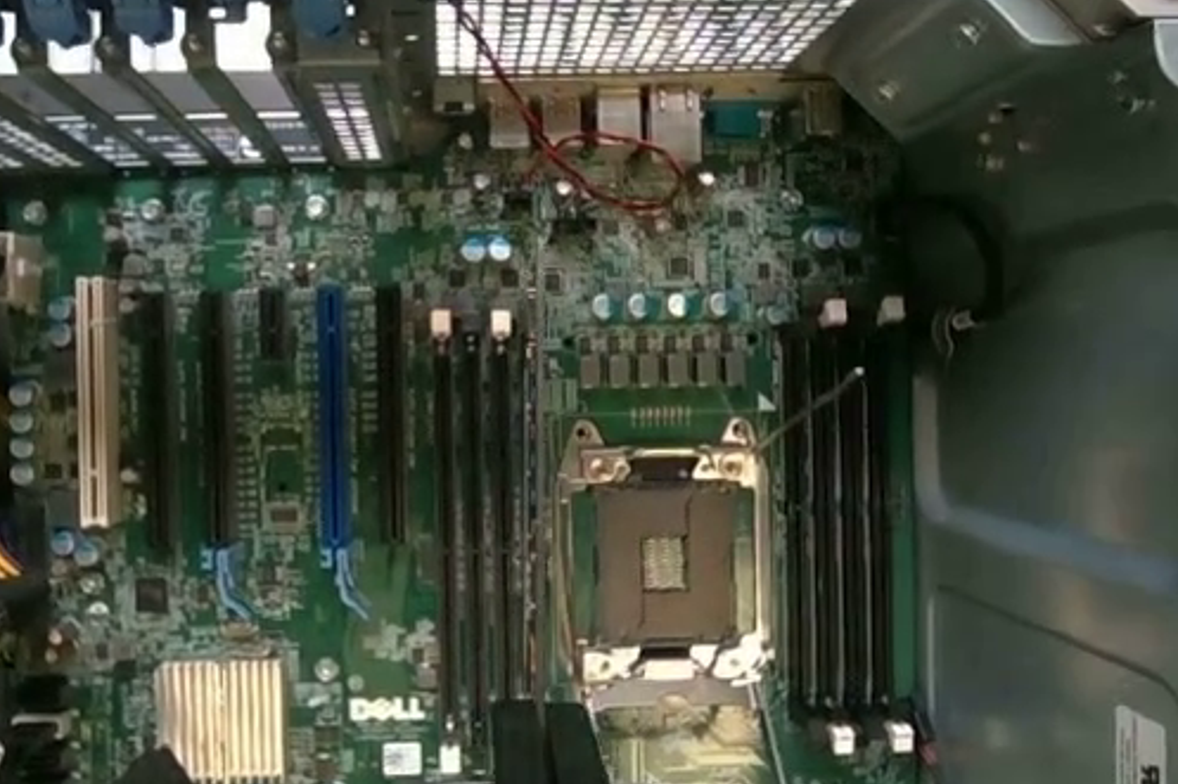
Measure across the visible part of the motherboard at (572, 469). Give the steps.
Physical size ~ 31.8 cm
Opposite edges: (13, 484), (906, 461)
Apparent size = sqrt((906 - 13)**2 + (484 - 461)**2) = 893 px
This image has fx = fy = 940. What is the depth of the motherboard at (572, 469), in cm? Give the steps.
Distance = focal length * physical size / apparent size = 940 * 31.8 / 893 = 33.5 cm
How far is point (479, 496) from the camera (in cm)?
33.3
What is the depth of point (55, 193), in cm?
33.3
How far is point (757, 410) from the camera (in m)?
0.34
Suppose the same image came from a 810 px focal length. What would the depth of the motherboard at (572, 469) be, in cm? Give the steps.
Distance = focal length * physical size / apparent size = 810 * 31.8 / 893 = 28.8 cm
